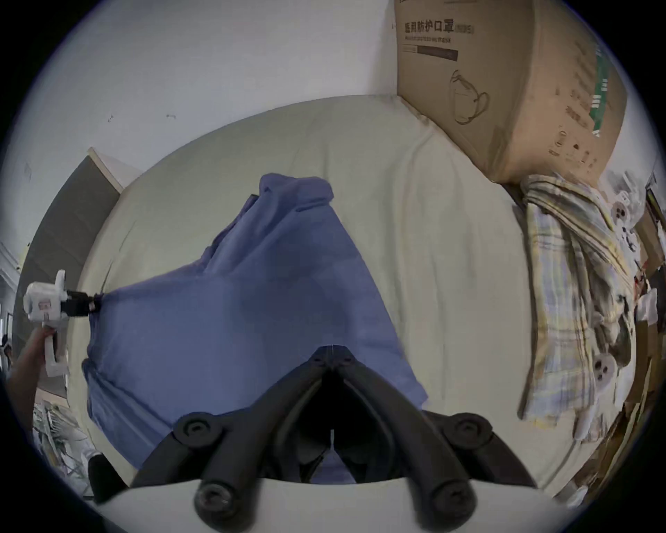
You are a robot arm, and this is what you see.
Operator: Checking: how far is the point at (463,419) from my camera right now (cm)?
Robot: roughly 4.5 cm
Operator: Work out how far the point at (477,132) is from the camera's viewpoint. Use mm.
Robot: roughly 255 mm
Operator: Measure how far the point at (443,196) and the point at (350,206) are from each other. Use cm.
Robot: roughly 14.0 cm
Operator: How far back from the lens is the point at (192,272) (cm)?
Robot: roughly 24.0 cm
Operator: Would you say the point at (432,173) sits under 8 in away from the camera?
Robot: no
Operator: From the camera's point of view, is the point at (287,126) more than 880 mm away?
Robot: no
